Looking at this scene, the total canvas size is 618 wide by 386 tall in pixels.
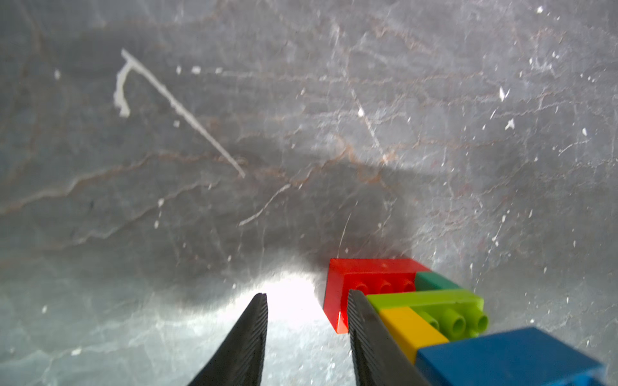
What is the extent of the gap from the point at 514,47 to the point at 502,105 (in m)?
0.043

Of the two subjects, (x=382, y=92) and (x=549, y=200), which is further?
(x=549, y=200)

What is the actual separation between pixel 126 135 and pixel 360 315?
0.393 ft

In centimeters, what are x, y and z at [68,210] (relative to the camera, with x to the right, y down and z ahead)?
(-10.1, 1.0, 9.1)

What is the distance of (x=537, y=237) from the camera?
197mm

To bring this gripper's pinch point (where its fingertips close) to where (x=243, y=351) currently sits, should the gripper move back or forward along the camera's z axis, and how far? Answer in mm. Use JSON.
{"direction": "back", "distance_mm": 31}

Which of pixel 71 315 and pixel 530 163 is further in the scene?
pixel 530 163

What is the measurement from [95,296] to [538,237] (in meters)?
0.323

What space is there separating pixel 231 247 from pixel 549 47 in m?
0.290

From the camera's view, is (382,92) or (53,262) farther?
(382,92)

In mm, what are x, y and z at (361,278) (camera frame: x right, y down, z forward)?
(29, 46, 115)

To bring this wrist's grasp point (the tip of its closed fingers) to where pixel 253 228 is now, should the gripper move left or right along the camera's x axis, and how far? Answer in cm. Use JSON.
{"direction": "left", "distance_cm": 2.9}

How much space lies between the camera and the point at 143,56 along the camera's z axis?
0.095 meters

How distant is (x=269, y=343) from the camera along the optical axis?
0.124 m

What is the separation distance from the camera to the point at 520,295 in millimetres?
196

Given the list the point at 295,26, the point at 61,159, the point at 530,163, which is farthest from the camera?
the point at 530,163

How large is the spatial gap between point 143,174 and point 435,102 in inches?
6.97

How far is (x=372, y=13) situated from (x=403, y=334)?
155mm

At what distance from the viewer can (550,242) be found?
20.4 cm

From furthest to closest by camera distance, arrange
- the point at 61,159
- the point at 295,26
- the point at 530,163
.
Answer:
the point at 530,163
the point at 295,26
the point at 61,159

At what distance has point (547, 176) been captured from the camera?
0.195 m

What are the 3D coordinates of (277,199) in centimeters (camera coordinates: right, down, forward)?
(-1.7, 0.7, 11.9)

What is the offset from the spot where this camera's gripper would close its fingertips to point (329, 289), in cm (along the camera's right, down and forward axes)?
(1.3, 0.6, 3.2)

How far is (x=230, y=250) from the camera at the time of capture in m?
0.113

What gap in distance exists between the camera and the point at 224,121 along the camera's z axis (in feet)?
0.351

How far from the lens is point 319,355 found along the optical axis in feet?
0.442

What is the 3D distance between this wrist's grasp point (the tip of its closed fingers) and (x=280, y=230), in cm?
4.0
